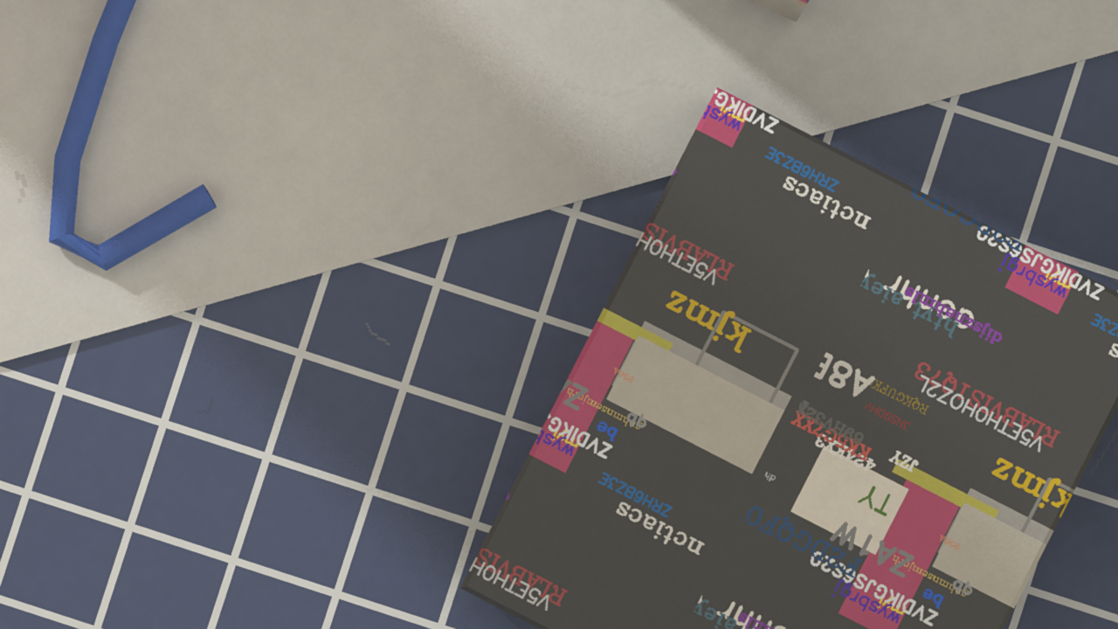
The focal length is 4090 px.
**distance camera the spot at (981, 589)
[centimeters] Digits only.**
65

**How far away from the viewer does the spot at (723, 483) sit, in centimeters? Digits only.**
65

**How far off is the spot at (769, 36) from whoever took this picture, in centimeters? Digits only.**
68

**What depth does the camera see the spot at (1064, 394) at, in centimeters? Digits only.**
65

**I'd like the distance from the camera to the spot at (829, 236). [centimeters] Digits only.**
65

